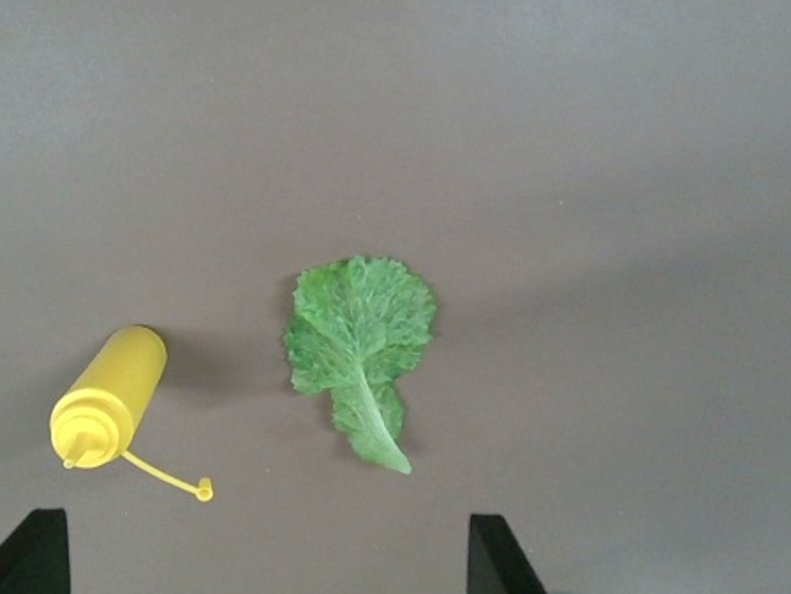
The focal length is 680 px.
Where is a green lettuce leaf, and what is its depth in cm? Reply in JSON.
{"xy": [360, 332], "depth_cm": 51.6}
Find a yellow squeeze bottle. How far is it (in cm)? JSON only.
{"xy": [110, 393], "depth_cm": 39.3}
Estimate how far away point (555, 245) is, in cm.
53.0
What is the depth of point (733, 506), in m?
0.60
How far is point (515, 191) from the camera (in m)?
0.52
